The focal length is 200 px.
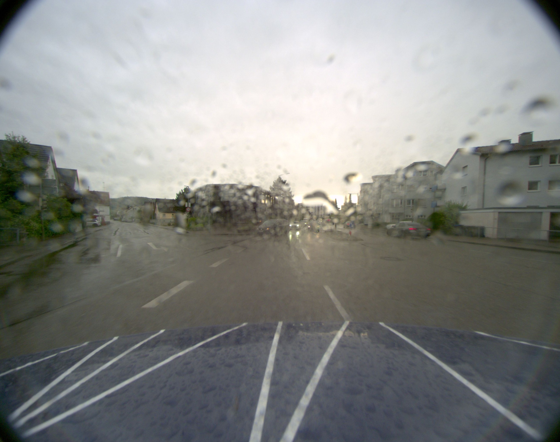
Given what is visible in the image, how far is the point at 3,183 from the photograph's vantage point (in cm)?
1338

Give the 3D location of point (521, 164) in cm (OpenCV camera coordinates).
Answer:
(2550, -616, 2086)

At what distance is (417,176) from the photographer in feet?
128

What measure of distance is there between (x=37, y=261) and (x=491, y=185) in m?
36.6

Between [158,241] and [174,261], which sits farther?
[158,241]

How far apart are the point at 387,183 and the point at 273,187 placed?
88.2 feet

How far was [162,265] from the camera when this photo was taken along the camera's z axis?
292 inches

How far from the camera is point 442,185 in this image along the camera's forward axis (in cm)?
3043

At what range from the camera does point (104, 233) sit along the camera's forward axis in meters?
24.1

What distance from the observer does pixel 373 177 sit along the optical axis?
4840cm

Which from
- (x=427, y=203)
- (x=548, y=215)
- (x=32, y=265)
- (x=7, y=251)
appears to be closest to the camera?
(x=32, y=265)

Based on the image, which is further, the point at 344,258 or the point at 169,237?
the point at 169,237

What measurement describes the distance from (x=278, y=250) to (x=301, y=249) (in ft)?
4.55

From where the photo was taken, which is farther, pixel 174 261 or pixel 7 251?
pixel 7 251

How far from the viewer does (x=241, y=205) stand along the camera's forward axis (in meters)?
35.2

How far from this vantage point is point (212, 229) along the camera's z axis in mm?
26885

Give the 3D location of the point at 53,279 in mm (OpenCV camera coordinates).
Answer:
(-6724, 1651, 5804)

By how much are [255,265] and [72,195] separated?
3575cm

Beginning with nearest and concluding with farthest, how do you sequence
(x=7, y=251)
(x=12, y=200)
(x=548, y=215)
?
1. (x=7, y=251)
2. (x=12, y=200)
3. (x=548, y=215)

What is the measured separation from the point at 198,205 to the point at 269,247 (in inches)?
1226

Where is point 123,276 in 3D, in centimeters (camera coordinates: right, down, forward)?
(-480, 162, 598)

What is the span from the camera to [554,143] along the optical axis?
21117 millimetres

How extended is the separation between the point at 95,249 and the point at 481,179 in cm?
3555
